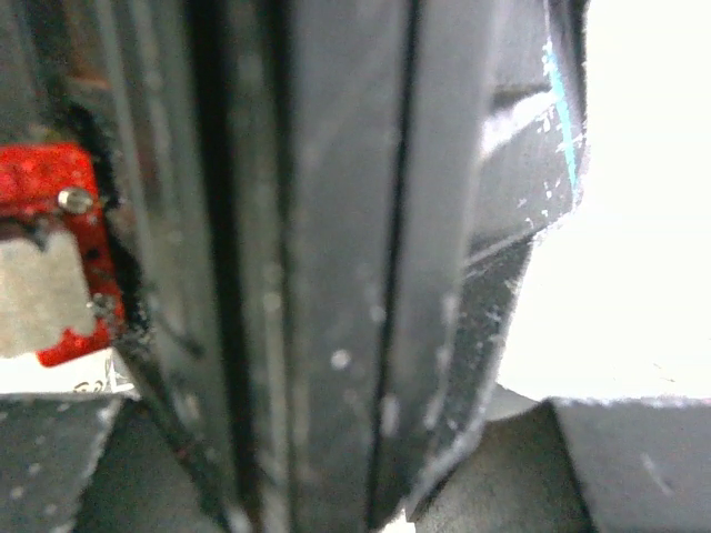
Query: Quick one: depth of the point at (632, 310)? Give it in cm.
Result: 26.0 centimetres.
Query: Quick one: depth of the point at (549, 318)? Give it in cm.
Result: 25.6 centimetres.
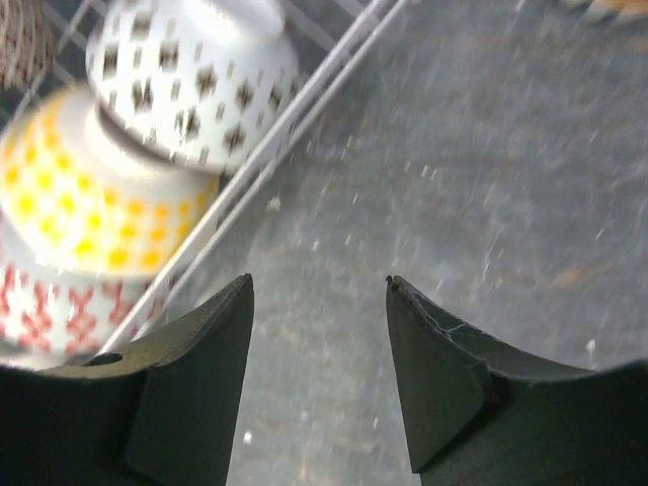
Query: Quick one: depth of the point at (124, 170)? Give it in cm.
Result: 18.4 centimetres.
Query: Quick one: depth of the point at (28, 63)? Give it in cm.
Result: 23.7 centimetres.
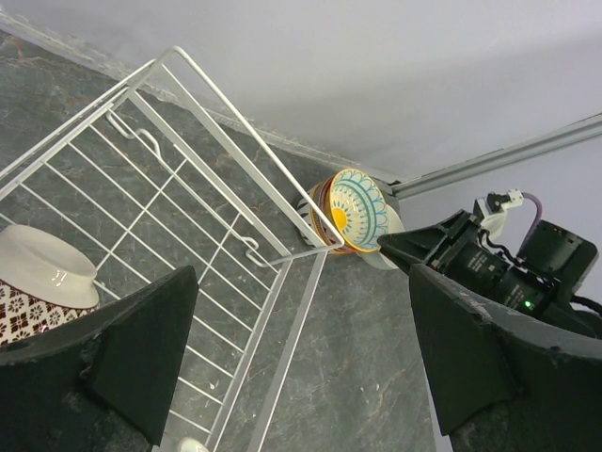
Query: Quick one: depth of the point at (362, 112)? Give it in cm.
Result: 53.2 centimetres.
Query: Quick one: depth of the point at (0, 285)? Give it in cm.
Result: 17.9 centimetres.
